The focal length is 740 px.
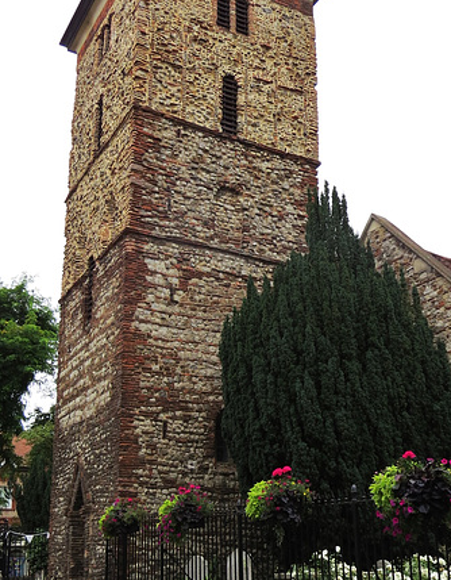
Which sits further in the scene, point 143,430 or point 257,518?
point 143,430

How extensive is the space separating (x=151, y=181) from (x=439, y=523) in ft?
40.5

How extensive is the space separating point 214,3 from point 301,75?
3459 millimetres

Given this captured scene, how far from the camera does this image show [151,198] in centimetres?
1854

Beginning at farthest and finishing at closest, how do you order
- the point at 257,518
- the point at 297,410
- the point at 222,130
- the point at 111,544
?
1. the point at 222,130
2. the point at 111,544
3. the point at 297,410
4. the point at 257,518

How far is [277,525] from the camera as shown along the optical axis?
11.0 m

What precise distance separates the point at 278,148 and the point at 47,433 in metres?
21.2

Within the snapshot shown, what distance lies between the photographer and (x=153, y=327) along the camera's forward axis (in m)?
17.4

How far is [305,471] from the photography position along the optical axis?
496 inches

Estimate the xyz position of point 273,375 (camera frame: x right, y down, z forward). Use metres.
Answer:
(0.91, 1.62, 13.98)

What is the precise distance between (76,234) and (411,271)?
10505 millimetres

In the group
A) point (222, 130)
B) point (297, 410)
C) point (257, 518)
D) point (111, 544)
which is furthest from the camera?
point (222, 130)

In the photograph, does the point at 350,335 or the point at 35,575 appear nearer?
the point at 350,335

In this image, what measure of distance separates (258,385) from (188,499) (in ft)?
8.26

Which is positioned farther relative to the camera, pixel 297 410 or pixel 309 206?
pixel 309 206

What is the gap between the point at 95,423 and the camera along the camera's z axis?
59.7 feet

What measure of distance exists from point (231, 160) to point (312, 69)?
5177 millimetres

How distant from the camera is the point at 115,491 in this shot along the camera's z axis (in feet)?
52.4

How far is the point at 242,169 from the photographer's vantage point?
67.5ft

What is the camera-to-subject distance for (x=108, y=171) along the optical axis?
20465 millimetres

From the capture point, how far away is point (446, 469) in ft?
28.2

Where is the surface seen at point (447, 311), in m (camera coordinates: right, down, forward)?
(4.73, 0.46, 15.55)

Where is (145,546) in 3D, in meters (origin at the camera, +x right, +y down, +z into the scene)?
(-1.54, 4.93, 14.22)
